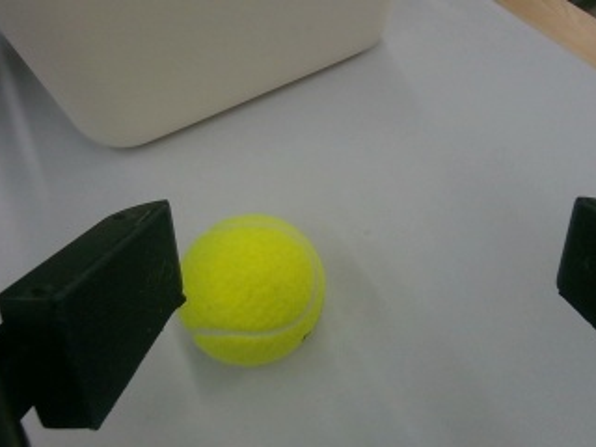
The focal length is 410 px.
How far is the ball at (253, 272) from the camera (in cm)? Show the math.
Real size: about 6.3 cm
Endpoints: (249, 366), (256, 215)
Apparent size = sqrt((256 - 249)^2 + (366 - 215)^2) = 151 px
Distance = focal length * real size / apparent size = 410 * 6.3 / 151 = 17.1 cm
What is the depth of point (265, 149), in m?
0.273
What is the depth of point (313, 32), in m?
0.273
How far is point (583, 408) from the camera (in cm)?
19.3
